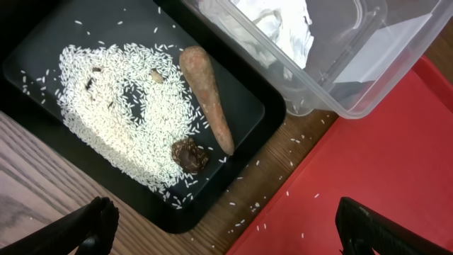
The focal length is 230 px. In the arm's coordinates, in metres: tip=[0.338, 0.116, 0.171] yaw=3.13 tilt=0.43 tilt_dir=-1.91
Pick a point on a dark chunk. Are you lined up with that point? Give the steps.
Dark chunk: pixel (189, 154)
Spot straight below the gripper: (203, 149)
Gap right in the picture ≈ -0.016 m
Gap up in the picture ≈ -0.001 m
Picture right, in the arm's axes = (cos(yaw), sin(yaw)) = (cos(3.13), sin(3.13)) = (-1.000, 0.012)
Picture up, in the arm's axes = (-sin(yaw), cos(yaw)) = (-0.012, -1.000)
Move = gap right × picture right + gap up × picture up = -0.016 × (-1.000, 0.012) + (-0.001) × (-0.012, -1.000) = (0.016, 0.001) m
New position = tip + move = (0.338, 0.116) + (0.016, 0.001) = (0.354, 0.117) m
Distance to move = √(0.016² + 0.001²) = 0.016 m
Lined up (within 0.02 m)? 0.016 < 0.02, so yes
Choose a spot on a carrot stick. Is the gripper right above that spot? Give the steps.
Carrot stick: pixel (209, 95)
Spot straight below the gripper: (203, 149)
Gap right in the picture ≈ 0.004 m
Gap up in the picture ≈ 0.061 m
Picture right, in the arm's axes = (cos(yaw), sin(yaw)) = (cos(3.13), sin(3.13)) = (-1.000, 0.012)
Picture up, in the arm's axes = (-sin(yaw), cos(yaw)) = (-0.012, -1.000)
Move = gap right × picture right + gap up × picture up = 0.004 × (-1.000, 0.012) + 0.061 × (-0.012, -1.000) = (-0.005, -0.061) m
New position = tip + move = (0.338, 0.116) + (-0.005, -0.061) = (0.333, 0.055) m
Distance to move = √((-0.005)² + (-0.061)²) = 0.061 m
Lined up (within 0.02 m)? 0.061 ≥ 0.02, so no
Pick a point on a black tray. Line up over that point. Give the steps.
Black tray: pixel (42, 42)
Spot straight below the gripper: (203, 149)
Gap right in the picture ≈ -0.169 m
Gap up in the picture ≈ 0.115 m
Picture right, in the arm's axes = (cos(yaw), sin(yaw)) = (cos(3.13), sin(3.13)) = (-1.000, 0.012)
Picture up, in the arm's axes = (-sin(yaw), cos(yaw)) = (-0.012, -1.000)
Move = gap right × picture right + gap up × picture up = -0.169 × (-1.000, 0.012) + 0.115 × (-0.012, -1.000) = (0.168, -0.117) m
New position = tip + move = (0.338, 0.116) + (0.168, -0.117) = (0.506, -0.001) m
Distance to move = √(0.168² + (-0.117)²) = 0.205 m
Lined up before the move (within 0.02 m)? 0.205 ≥ 0.02, so no
